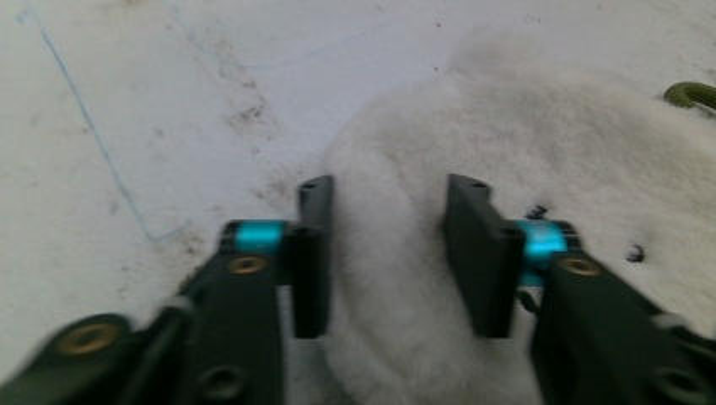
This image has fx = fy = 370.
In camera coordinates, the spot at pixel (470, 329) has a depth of 3.6 in.
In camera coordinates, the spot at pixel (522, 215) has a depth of 4.6 in.
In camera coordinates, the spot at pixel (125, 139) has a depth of 5.4 in.
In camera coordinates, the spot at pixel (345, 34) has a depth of 7.0 in.
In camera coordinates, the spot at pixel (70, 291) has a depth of 4.3 in.
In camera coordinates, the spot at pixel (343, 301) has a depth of 3.8 in.
